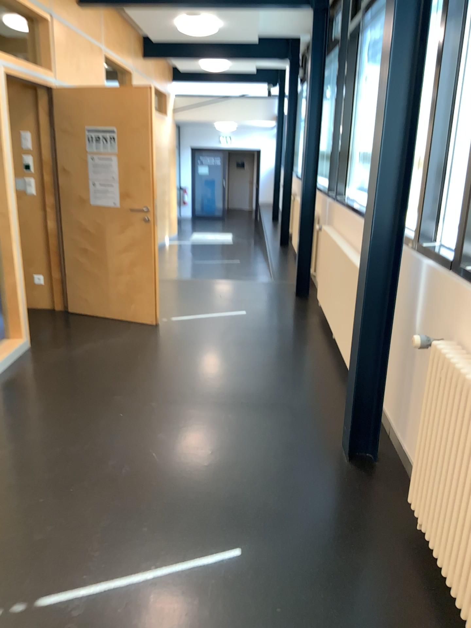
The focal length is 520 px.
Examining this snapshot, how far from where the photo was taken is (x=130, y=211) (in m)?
4.58

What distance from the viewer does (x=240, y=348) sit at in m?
4.24

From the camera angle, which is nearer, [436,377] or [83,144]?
[436,377]

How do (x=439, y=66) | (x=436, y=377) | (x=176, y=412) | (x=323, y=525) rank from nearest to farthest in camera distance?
(x=436, y=377) < (x=323, y=525) < (x=439, y=66) < (x=176, y=412)

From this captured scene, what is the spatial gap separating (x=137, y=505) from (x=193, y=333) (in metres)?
2.29

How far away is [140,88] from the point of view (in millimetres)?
4312

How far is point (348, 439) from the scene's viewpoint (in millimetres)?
2775

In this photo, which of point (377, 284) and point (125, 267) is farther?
point (125, 267)

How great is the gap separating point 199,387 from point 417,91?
86.4 inches

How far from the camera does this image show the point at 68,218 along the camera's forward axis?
480 cm

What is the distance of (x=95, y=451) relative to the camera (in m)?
2.76

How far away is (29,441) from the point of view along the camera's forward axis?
2840mm

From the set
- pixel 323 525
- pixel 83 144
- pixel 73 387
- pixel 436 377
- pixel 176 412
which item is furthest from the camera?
pixel 83 144

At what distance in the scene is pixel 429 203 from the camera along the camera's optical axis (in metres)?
2.70

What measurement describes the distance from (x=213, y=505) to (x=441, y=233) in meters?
1.71

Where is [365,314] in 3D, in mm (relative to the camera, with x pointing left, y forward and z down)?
(-639, 2555, 34)

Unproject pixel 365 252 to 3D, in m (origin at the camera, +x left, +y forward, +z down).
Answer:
(-0.62, 2.49, -0.26)

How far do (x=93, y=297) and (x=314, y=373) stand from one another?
2299 millimetres

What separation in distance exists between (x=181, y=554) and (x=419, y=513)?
96 cm

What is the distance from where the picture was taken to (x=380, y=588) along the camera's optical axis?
6.39 ft

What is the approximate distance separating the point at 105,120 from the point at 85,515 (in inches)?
131

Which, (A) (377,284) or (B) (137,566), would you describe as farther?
(A) (377,284)

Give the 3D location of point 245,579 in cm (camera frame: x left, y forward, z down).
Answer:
(-4, 197, 102)
